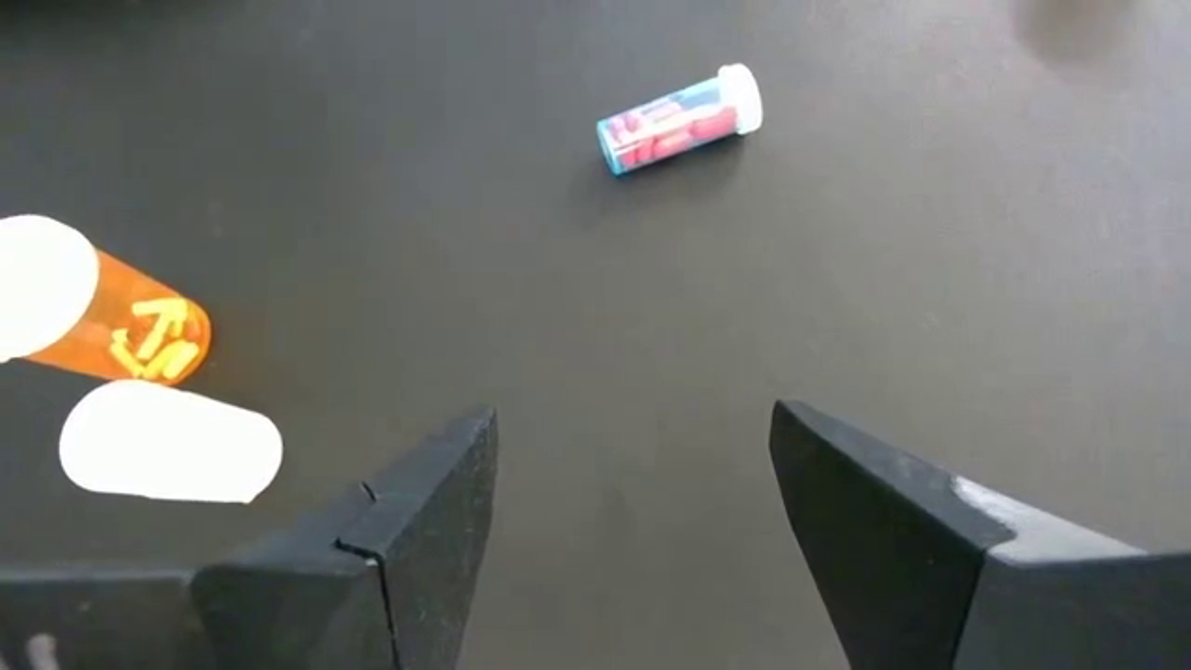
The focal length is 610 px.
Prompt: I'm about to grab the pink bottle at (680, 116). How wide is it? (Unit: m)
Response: 0.023 metres

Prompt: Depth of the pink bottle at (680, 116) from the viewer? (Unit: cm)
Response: 24.0 centimetres

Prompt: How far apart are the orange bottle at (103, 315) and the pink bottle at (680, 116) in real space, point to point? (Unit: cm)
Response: 21.4 centimetres

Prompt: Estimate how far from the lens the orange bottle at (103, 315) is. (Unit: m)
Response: 0.193 metres

